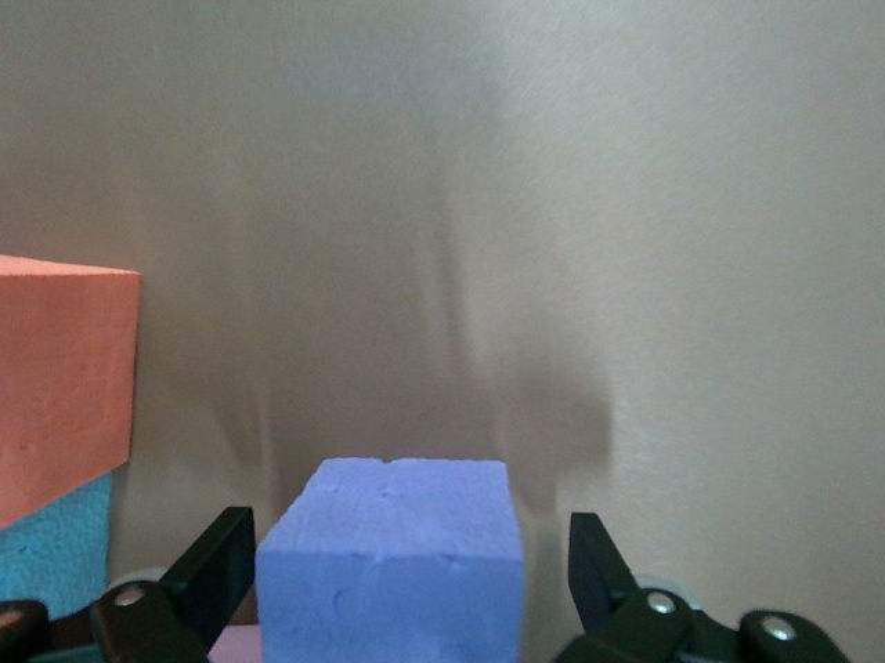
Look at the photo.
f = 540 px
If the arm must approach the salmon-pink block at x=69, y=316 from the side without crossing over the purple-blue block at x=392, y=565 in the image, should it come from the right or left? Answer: left
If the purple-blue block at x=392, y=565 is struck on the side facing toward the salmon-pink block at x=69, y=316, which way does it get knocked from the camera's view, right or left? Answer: right
